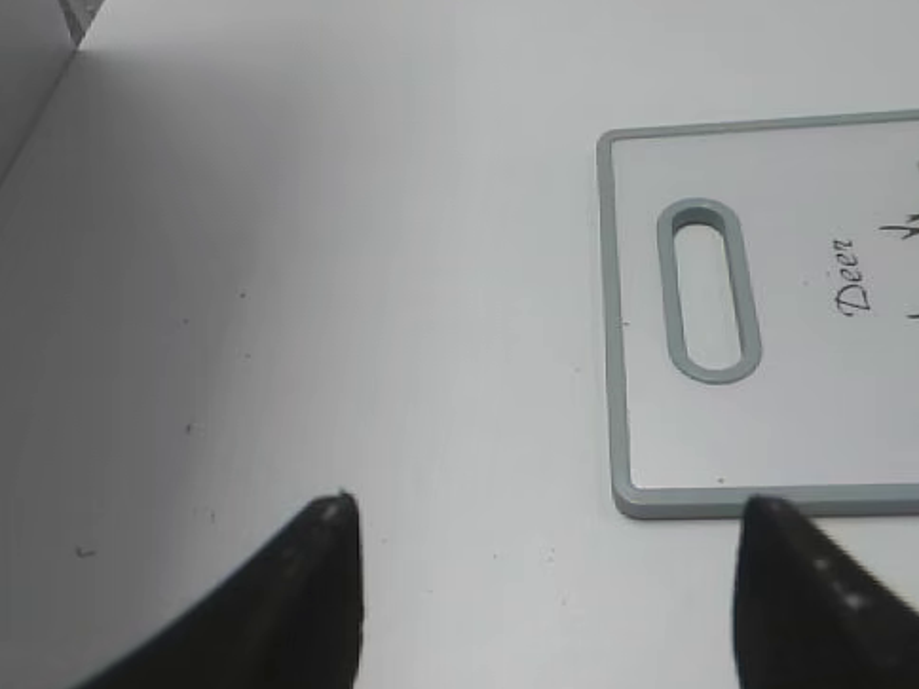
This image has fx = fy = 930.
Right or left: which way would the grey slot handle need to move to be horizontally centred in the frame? Left
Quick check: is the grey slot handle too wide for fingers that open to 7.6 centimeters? No
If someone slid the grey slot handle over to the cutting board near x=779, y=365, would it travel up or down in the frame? Down
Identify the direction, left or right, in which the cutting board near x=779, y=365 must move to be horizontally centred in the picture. Left
